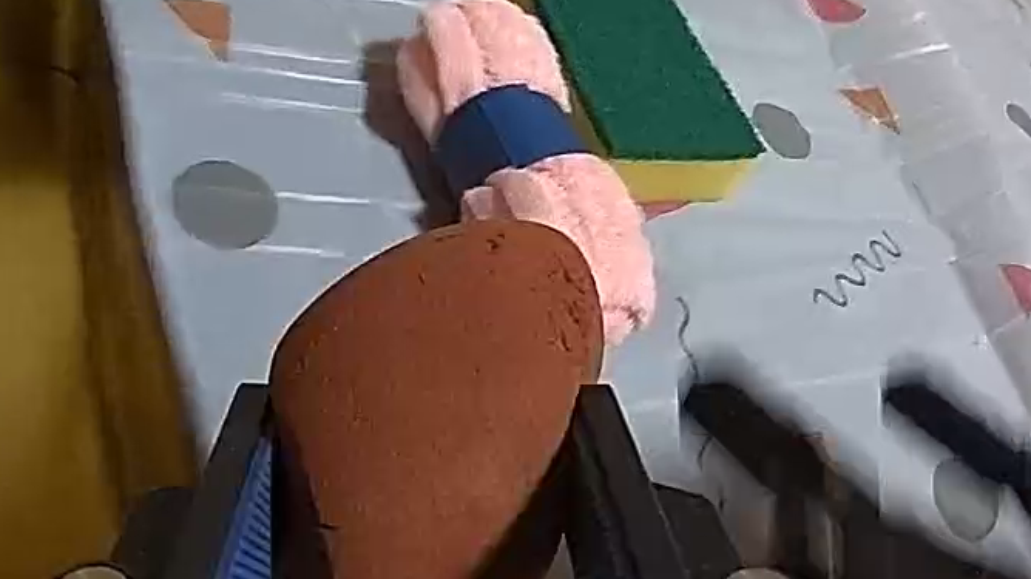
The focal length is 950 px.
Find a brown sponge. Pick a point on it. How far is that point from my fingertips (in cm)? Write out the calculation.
Where the fingertips would meet: pixel (420, 403), depth ≈ 13.1 cm
Brown sponge: pixel (429, 377), depth ≈ 11.1 cm
Forward = object depth − fingertip depth = 11.1 − 13.1 = -2.0 cm
Right of the fingertips ≈ 0.1 cm
Down from the fingertips ≈ -0.8 cm
Distance = √(forward² + right² + down²) = √((-2.0)² + 0.1² + (-0.8)²) = 2.2 cm
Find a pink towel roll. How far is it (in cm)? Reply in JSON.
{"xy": [473, 44], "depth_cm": 28.8}
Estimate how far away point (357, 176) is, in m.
0.280
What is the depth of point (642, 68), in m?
0.325
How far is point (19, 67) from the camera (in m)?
0.255
